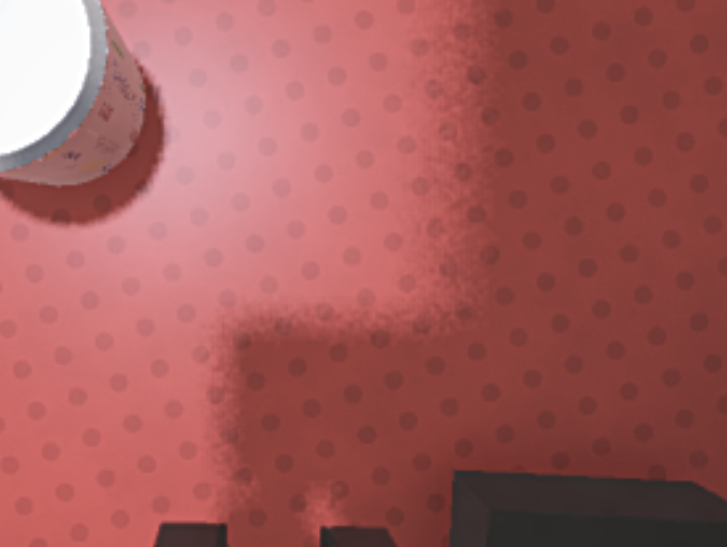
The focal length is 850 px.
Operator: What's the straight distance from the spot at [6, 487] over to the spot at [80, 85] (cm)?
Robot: 19.5 cm
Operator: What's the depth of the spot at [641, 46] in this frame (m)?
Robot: 0.359 m
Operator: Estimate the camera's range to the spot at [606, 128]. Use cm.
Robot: 35.9 cm
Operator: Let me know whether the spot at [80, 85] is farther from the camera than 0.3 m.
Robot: no
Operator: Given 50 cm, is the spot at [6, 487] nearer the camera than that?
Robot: yes
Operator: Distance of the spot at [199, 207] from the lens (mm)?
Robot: 334 mm
